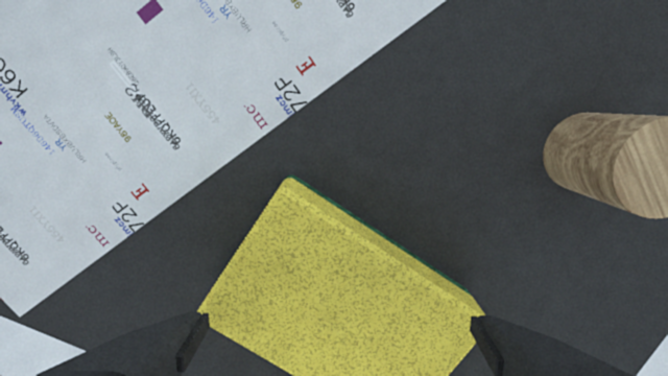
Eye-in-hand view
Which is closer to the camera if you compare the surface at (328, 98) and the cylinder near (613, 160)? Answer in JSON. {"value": "cylinder near (613, 160)"}
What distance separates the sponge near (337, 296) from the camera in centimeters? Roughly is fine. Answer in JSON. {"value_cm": 15}
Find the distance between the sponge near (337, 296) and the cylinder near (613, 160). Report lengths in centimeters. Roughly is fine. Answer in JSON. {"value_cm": 10}
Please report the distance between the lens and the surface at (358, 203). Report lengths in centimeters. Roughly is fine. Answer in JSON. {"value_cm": 17}
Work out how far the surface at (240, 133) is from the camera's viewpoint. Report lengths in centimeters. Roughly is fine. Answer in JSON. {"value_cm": 16}
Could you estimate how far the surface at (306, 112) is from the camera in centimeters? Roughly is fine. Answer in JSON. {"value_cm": 16}
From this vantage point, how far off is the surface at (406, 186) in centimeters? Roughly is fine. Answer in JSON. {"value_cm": 17}
